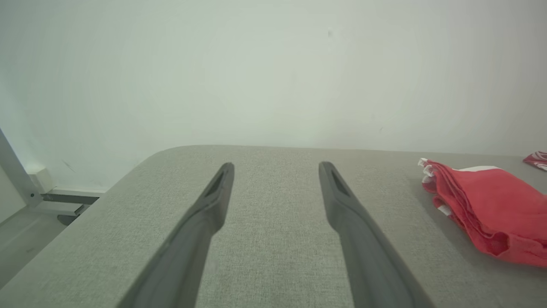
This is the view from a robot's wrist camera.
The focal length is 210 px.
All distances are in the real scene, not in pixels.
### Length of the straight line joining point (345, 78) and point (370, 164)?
28.8 centimeters

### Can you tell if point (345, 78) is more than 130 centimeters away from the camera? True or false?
False

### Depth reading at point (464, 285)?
19.7 centimeters

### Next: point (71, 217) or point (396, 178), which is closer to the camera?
Point (396, 178)

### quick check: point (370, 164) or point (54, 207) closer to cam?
Point (370, 164)

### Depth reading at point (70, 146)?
69.1 centimeters

